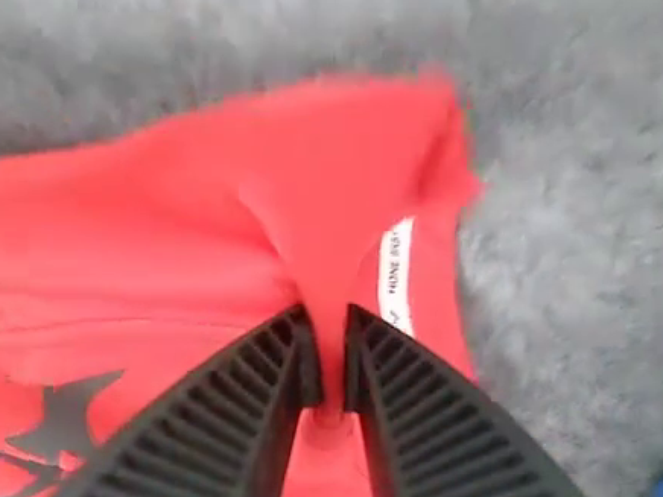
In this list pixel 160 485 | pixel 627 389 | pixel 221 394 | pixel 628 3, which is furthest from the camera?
pixel 627 389

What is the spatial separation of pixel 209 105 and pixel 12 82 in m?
0.066

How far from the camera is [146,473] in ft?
0.296

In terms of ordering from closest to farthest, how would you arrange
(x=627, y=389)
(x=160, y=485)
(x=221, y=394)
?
(x=160, y=485) < (x=221, y=394) < (x=627, y=389)

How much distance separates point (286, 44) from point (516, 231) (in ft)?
0.348

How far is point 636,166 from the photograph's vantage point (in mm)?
239

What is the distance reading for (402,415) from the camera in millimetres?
105

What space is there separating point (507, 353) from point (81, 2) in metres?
0.196

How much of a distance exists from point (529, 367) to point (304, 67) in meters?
0.140

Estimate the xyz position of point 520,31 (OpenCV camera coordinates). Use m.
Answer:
(0.065, -0.075, 0.230)

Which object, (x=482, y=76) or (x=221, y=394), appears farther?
(x=482, y=76)

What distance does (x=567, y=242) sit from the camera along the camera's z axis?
247 millimetres

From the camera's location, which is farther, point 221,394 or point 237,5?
point 237,5

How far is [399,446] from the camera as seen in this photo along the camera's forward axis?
0.318ft

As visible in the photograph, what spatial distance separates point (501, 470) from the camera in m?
0.090

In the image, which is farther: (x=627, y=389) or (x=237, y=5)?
(x=627, y=389)

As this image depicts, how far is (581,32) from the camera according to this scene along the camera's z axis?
8.99 inches

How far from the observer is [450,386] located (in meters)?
0.107

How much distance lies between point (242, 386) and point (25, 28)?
0.182 metres

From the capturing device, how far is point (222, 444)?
0.097 metres

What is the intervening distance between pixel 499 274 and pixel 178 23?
0.145 m

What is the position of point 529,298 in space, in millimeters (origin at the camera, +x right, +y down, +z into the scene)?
(74, 19, 254)

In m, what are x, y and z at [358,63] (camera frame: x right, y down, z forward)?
(0.009, -0.065, 0.235)
